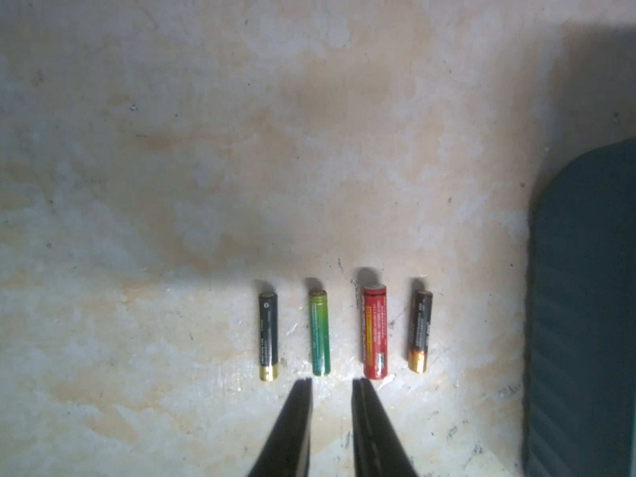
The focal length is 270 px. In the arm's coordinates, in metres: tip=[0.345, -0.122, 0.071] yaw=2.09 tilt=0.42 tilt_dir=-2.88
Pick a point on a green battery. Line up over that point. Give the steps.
Green battery: at (320, 333)
Where the gripper would land: (329, 334)
Gap right in the picture ≈ -0.005 m
Gap up in the picture ≈ 0.002 m
Picture right, in the arm's axes = (cos(yaw), sin(yaw)) = (cos(2.09), sin(2.09)) = (-0.496, 0.868)
Picture up, in the arm's axes = (-sin(yaw), cos(yaw)) = (-0.868, -0.496)
Move = gap right * picture right + gap up * picture up = -0.005 * (-0.496, 0.868) + 0.002 * (-0.868, -0.496) = (0.001, -0.005) m
New position = tip + move = (0.345, -0.122) + (0.001, -0.005) = (0.346, -0.127) m
Length of the move = sqrt(0.001^2 + (-0.005)^2) = 0.005 m
Lined up before moving (within 0.02 m)? 0.005 < 0.02, so yes
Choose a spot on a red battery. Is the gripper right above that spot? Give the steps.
Red battery: at (375, 331)
Where the gripper would land: (329, 334)
Gap right in the picture ≈ 0.023 m
Gap up in the picture ≈ 0.003 m
Picture right, in the arm's axes = (cos(yaw), sin(yaw)) = (cos(2.09), sin(2.09)) = (-0.496, 0.868)
Picture up, in the arm's axes = (-sin(yaw), cos(yaw)) = (-0.868, -0.496)
Move = gap right * picture right + gap up * picture up = 0.023 * (-0.496, 0.868) + 0.003 * (-0.868, -0.496) = (-0.014, 0.018) m
New position = tip + move = (0.345, -0.122) + (-0.014, 0.018) = (0.331, -0.104) m
Length of the move = sqrt((-0.014)^2 + 0.018^2) = 0.023 m
Lined up (within 0.02 m)? 0.023 >= 0.02, so no
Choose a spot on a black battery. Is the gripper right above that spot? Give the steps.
Black battery: at (268, 335)
Where the gripper would land: (329, 334)
Gap right in the picture ≈ -0.032 m
Gap up in the picture ≈ 0.002 m
Picture right, in the arm's axes = (cos(yaw), sin(yaw)) = (cos(2.09), sin(2.09)) = (-0.496, 0.868)
Picture up, in the arm's axes = (-sin(yaw), cos(yaw)) = (-0.868, -0.496)
Move = gap right * picture right + gap up * picture up = -0.032 * (-0.496, 0.868) + 0.002 * (-0.868, -0.496) = (0.014, -0.029) m
New position = tip + move = (0.345, -0.122) + (0.014, -0.029) = (0.359, -0.151) m
Length of the move = sqrt(0.014^2 + (-0.029)^2) = 0.032 m
Lined up (within 0.02 m)? 0.032 >= 0.02, so no
